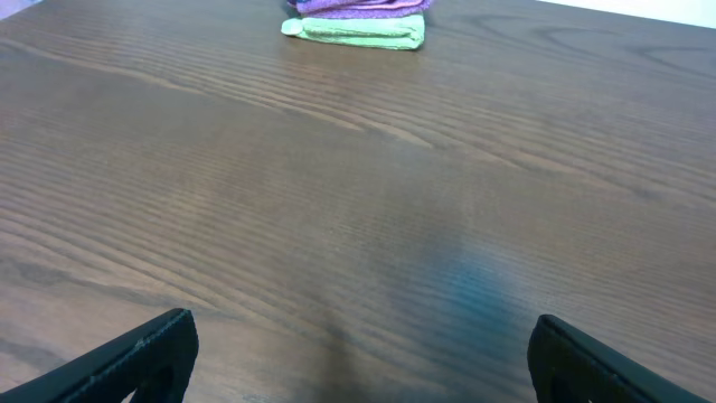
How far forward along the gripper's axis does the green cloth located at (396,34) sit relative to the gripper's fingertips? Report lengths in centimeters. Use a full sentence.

For the fingertips to be even with the green cloth located at (396,34), the arm must advance 36.1 centimeters.

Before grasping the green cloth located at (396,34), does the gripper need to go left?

No.

